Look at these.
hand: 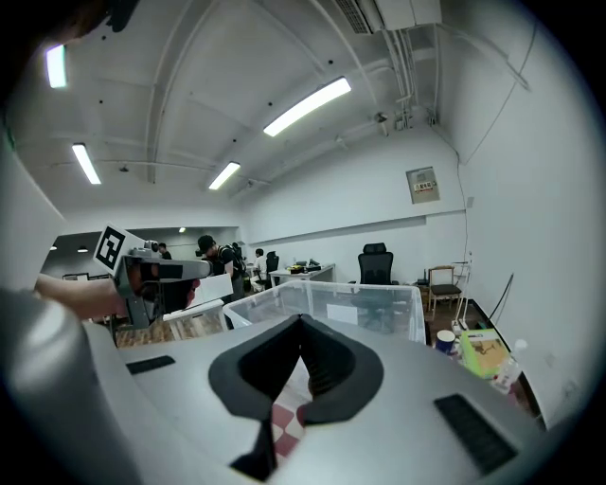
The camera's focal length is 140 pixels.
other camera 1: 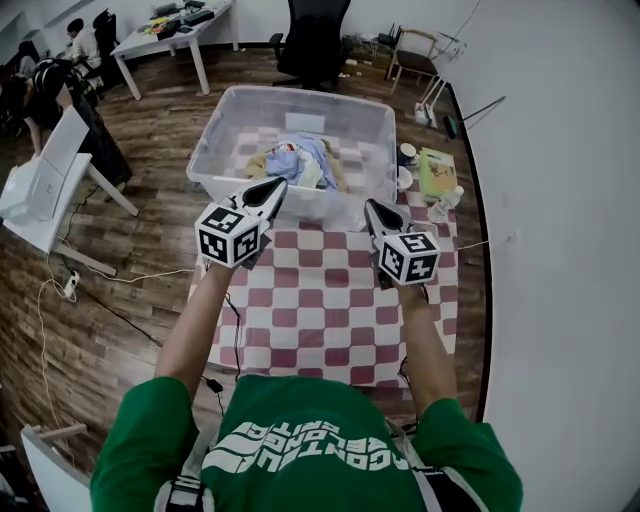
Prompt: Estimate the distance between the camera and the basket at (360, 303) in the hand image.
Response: 2 feet

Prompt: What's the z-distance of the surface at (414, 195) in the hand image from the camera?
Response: 6 feet

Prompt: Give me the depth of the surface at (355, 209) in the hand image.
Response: 8 feet

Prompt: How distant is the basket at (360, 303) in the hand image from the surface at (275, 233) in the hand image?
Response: 12 feet

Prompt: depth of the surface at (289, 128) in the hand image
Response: 7 feet

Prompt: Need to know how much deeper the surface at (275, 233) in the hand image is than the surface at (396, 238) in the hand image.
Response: 5 feet

